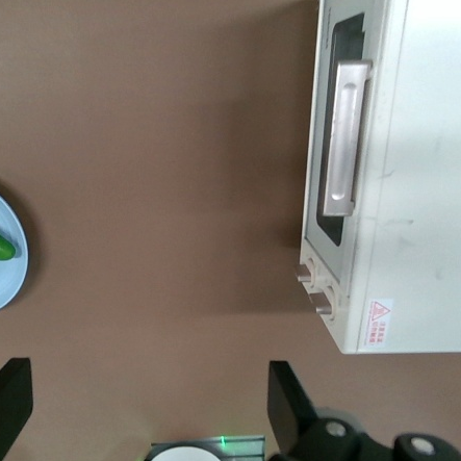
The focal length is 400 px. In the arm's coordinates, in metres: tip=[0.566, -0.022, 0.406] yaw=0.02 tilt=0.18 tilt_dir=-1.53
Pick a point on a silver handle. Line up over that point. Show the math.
Silver handle: pixel (352, 74)
Spot straight below the gripper: (174, 169)
Error right in the picture ≈ 0.151 m
Error up in the picture ≈ 0.111 m
Picture right, in the arm's axes = (cos(yaw), sin(yaw)) = (cos(0.02), sin(0.02)) = (1.000, 0.020)
Picture up, in the arm's axes = (-sin(yaw), cos(yaw)) = (-0.020, 1.000)
Move = error right · picture right + error up · picture up = 0.151 · (1.000, 0.020) + 0.111 · (-0.020, 1.000) = (0.149, 0.114) m
New position = tip + move = (0.566, -0.022) + (0.149, 0.114) = (0.715, 0.092) m
Distance to move = √(0.149² + 0.114²) = 0.188 m
Lined up already (within 0.02 m)? 0.188 ≥ 0.02, so no
